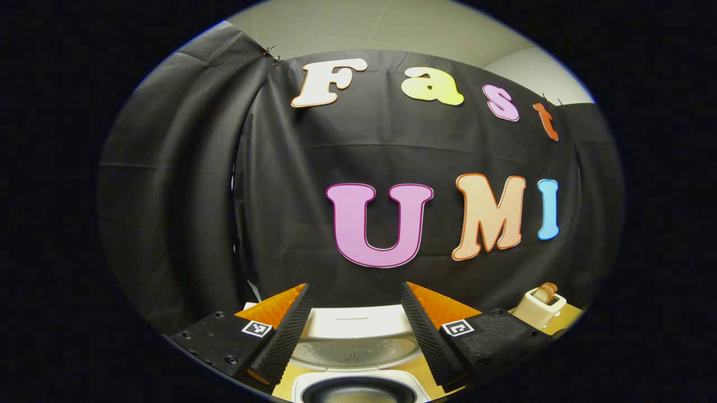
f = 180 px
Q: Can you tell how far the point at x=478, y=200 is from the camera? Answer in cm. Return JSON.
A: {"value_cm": 44.2}
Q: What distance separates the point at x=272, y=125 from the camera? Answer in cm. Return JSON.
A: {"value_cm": 50.3}
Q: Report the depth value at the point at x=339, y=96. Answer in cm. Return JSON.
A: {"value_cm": 51.8}
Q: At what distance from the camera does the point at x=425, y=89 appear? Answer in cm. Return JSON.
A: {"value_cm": 47.7}
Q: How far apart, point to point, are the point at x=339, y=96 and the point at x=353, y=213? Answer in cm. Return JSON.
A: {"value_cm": 45.9}
